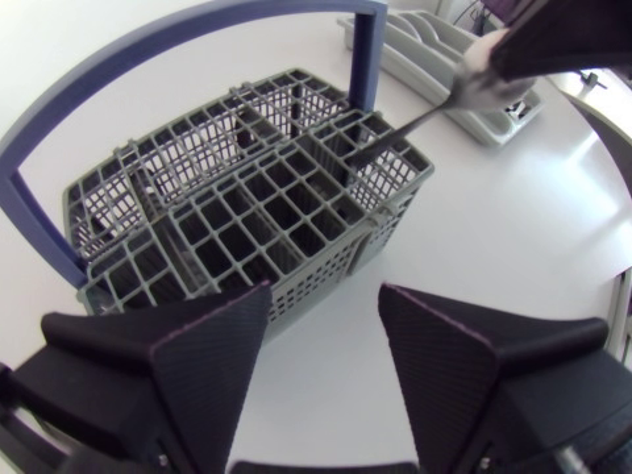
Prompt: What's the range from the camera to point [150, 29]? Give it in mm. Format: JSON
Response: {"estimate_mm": 72}

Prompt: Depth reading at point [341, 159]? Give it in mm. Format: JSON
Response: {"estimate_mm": 176}

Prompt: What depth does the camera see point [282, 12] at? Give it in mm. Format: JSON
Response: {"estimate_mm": 97}

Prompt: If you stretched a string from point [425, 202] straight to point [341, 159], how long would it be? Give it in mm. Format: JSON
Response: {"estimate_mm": 176}

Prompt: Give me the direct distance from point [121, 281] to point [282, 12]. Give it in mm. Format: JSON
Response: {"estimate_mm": 149}

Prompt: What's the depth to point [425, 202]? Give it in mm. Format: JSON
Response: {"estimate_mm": 315}

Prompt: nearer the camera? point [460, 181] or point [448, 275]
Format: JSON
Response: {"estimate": "point [448, 275]"}

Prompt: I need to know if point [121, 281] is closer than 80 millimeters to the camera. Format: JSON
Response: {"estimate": false}

